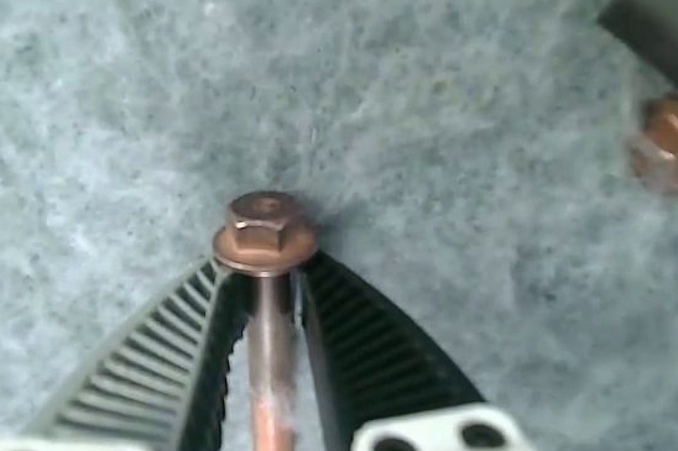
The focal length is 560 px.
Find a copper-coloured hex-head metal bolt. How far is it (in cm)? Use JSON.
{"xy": [669, 152], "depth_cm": 10.7}
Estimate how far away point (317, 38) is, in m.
0.114
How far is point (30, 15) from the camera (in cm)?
11.5
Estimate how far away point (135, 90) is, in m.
0.120
